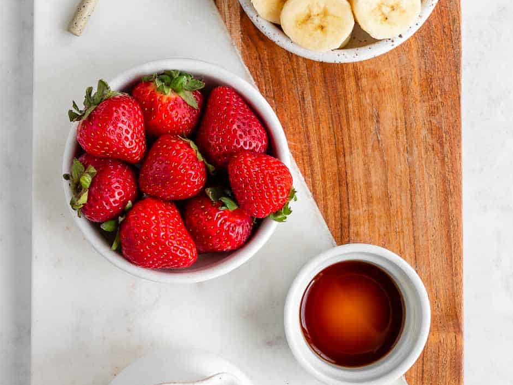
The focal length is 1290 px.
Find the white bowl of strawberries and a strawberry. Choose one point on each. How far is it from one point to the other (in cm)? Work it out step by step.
White bowl of strawberries: at (177, 170), depth ≈ 63.1 cm
Strawberry: at (110, 124), depth ≈ 62.6 cm
Difference across the image ≈ 3.9 cm
Depth difference = 63.1 - 62.6 = 0.5 cm
Straight-line distance = sqrt(difference across the image^2 + depth difference^2) = sqrt(3.9^2 + 0.5^2) = 3.9 cm
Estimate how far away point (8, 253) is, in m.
0.737
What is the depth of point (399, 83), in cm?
70.6
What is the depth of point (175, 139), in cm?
63.9
